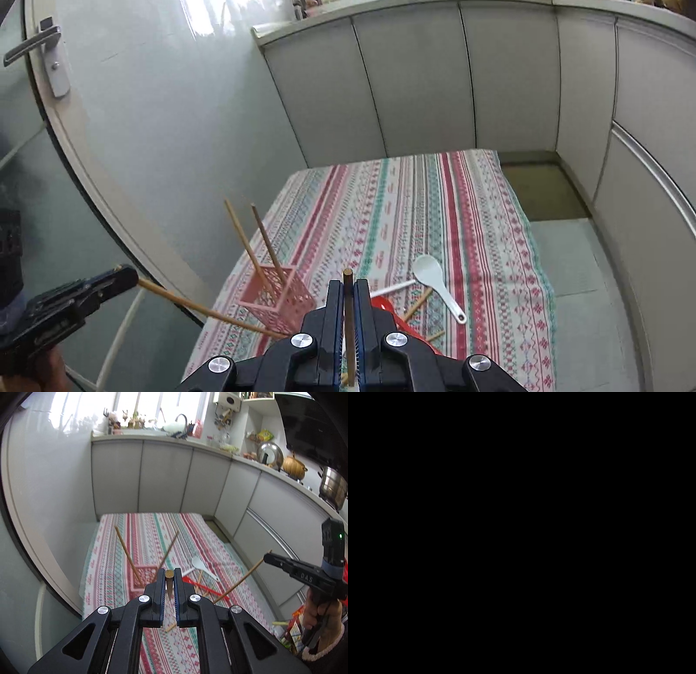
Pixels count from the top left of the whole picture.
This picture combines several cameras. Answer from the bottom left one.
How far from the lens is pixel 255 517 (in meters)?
0.864

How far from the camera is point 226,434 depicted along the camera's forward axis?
1167mm

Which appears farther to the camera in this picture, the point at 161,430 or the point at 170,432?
the point at 161,430

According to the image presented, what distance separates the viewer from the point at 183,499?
3.974ft

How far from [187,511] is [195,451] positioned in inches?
24.00

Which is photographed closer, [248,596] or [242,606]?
[242,606]

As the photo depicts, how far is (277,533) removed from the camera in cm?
67.5

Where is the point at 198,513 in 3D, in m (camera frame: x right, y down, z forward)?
(0.304, -0.266, 1.367)

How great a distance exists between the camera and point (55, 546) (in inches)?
16.75

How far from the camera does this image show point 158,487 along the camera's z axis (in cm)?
108.5

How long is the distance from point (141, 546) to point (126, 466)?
723mm

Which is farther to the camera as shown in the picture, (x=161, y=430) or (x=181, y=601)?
(x=161, y=430)

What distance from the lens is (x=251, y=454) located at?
1.159 metres

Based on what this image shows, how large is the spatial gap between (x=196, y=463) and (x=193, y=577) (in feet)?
3.158

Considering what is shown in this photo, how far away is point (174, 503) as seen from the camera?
122.0 cm

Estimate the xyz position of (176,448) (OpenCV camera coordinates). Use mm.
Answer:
(52, -719, 882)

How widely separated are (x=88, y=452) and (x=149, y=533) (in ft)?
2.551
